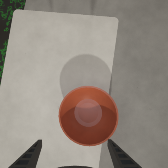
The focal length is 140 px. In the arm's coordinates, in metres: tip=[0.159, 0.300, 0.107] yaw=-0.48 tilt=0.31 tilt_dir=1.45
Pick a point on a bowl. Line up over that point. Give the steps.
Bowl: pixel (88, 115)
Going straight down, the gripper lands at: (81, 120)
Gap right in the picture ≈ 0.014 m
Gap up in the picture ≈ 0.010 m
Picture right, in the arm's axes = (cos(yaw), sin(yaw)) = (cos(-0.48), sin(-0.48)) = (0.887, -0.462)
Picture up, in the arm's axes = (-sin(yaw), cos(yaw)) = (0.462, 0.887)
Move = gap right × picture right + gap up × picture up = 0.014 × (0.887, -0.462) + 0.010 × (0.462, 0.887) = (0.017, 0.002) m
New position = tip + move = (0.159, 0.300) + (0.017, 0.002) = (0.176, 0.302) m
Distance to move = √(0.017² + 0.002²) = 0.017 m
Lined up before the move (within 0.02 m)? 0.017 < 0.02, so yes
